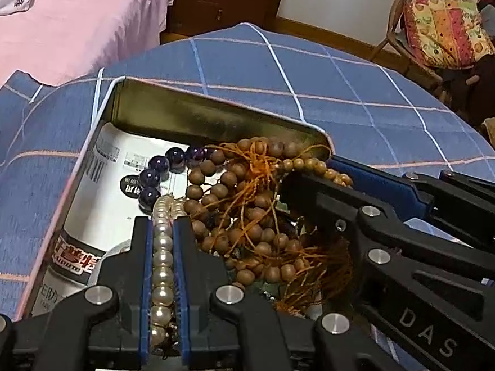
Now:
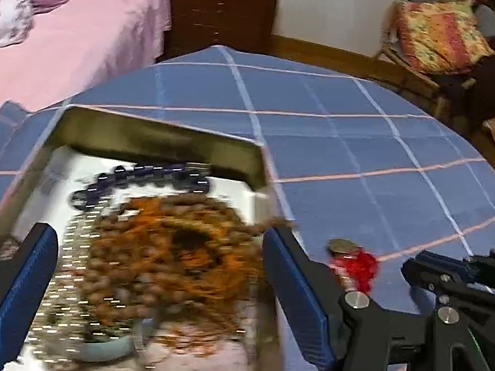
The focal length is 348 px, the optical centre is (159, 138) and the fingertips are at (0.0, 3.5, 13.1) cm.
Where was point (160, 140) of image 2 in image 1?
[212, 120]
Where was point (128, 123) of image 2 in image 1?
[180, 100]
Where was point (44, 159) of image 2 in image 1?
[94, 138]
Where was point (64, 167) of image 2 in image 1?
[112, 147]
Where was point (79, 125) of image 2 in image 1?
[126, 101]
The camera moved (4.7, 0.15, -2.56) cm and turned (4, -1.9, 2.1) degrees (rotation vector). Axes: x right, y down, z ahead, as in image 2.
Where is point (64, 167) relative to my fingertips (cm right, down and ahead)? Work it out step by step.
Same point in image 1: (112, 147)
Lens distortion: small
With the camera's turn undone = (112, 147) rotated by (-4, 1.9, -2.1) degrees = (124, 173)
Disparity in x = 124 - 64 = 60 px
Pixels from centre = 124 - 159 = -35 px
Depth = (focal length * move right - pixels from centre * move ahead) / disparity = (348 * 4.7 - (-35) * (-2.56)) / 60 = (1635.6 - 89.6) / 60 = 1546 / 60 = 25.8 cm
Right of the camera: about -7.2 cm
Down from the camera: about 2.2 cm
Offset = (right, down, depth) - fingertips = (-7.2, 2.2, 25.8) - (0.0, 3.5, 13.1) = (-7.2, -1.3, 12.7) cm
Is that point where the fingertips would close? no
